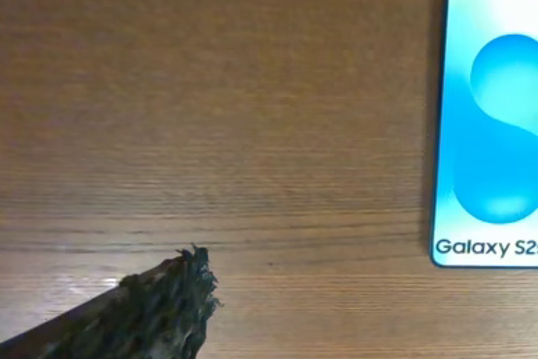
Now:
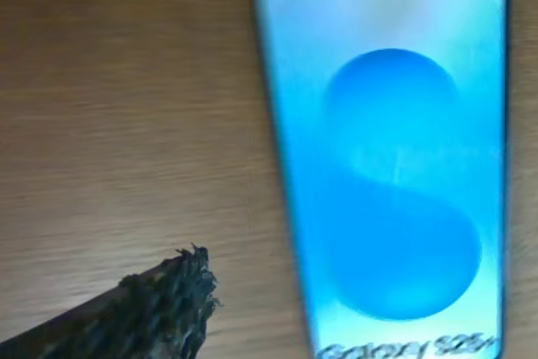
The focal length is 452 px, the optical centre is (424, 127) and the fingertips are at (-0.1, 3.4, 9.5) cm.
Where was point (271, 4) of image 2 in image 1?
[451, 0]
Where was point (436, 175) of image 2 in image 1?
[533, 120]
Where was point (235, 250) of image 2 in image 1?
[387, 162]
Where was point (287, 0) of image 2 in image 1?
out of view
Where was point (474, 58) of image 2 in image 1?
out of view
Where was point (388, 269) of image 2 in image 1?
[493, 183]
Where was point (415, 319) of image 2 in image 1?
[504, 223]
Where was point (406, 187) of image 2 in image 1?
[514, 126]
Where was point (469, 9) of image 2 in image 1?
out of view
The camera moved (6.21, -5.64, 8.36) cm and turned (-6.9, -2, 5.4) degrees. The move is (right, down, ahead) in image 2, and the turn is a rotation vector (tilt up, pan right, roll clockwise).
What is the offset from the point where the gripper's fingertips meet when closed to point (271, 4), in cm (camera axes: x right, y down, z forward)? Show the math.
In image 1: (451, 0)
Lens distortion: small
With the camera's turn undone = (451, 0) rotated by (6.9, 2, -5.4) degrees = (453, -64)
Disparity in x = 453 - 271 = 182 px
Pixels from centre = 453 - 424 = 29 px
Depth = (focal length * move right - pixels from centre * move ahead) / disparity = (452 * 6.21 - 29 * 8.36) / 182 = (2806.92 - 242.44) / 182 = 2564.48 / 182 = 14.1 cm
Right of the camera = (x - centre x) * depth / focal length = (271 - 424) * 14.1 / 452 = -4.8 cm
Down from the camera = (y - centre y) * depth / focal length = (4 - 127) * 14.1 / 452 = -3.8 cm
Offset = (right, down, depth) - fingertips = (-4.8, -3.8, 14.1) - (-0.1, 3.4, 9.5) = (-4.7, -7.2, 4.6) cm
Is that point where the fingertips would close? no
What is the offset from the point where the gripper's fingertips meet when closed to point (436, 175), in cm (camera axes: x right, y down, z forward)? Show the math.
In image 1: (533, 120)
Lens distortion: small
With the camera's turn undone = (533, 120) rotated by (6.9, 2, -5.4) degrees = (547, 54)
Disparity in y = 54 - 175 = -121 px
Pixels from centre = 54 - 127 = -73 px
Depth = (focal length * move down - pixels from centre * move ahead) / disparity = (452 * (-5.64) - (-73) * 8.36) / (-121) = (-2549.28 - (-610.28)) / (-121) = -1939 / (-121) = 16.0 cm
Right of the camera = (x - centre x) * depth / focal length = (436 - 424) * 16.0 / 452 = 0.4 cm
Down from the camera = (y - centre y) * depth / focal length = (175 - 127) * 16.0 / 452 = 1.7 cm
Offset = (right, down, depth) - fingertips = (0.4, 1.7, 16.0) - (-0.1, 3.4, 9.5) = (0.5, -1.7, 6.5) cm
Is that point where the fingertips would close? no
